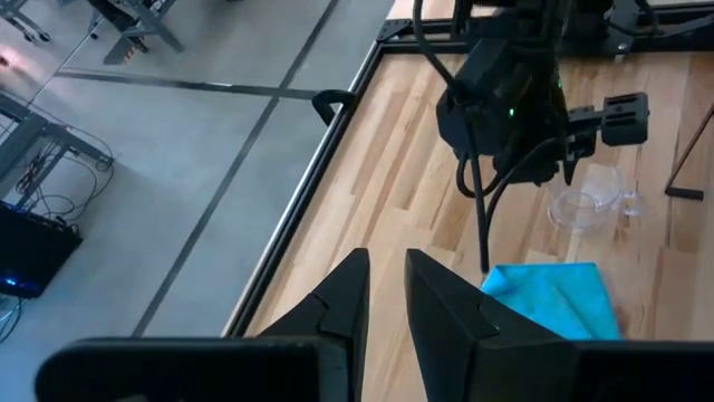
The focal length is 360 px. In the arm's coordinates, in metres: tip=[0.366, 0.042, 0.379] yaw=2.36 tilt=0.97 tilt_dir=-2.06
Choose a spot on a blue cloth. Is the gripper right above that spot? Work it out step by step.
Blue cloth: at (553, 294)
Where the gripper would land: (501, 385)
Gap right in the picture ≈ 0.079 m
Gap up in the picture ≈ 0.092 m
Picture right, in the arm's axes = (cos(yaw), sin(yaw)) = (cos(2.36), sin(2.36)) = (-0.710, 0.704)
Picture up, in the arm's axes = (-sin(yaw), cos(yaw)) = (-0.704, -0.710)
Move = gap right * picture right + gap up * picture up = 0.079 * (-0.710, 0.704) + 0.092 * (-0.704, -0.710) = (-0.121, -0.010) m
New position = tip + move = (0.366, 0.042) + (-0.121, -0.010) = (0.245, 0.032) m
Length of the move = sqrt((-0.121)^2 + (-0.010)^2) = 0.121 m
Lined up (within 0.02 m)? 0.121 >= 0.02, so no
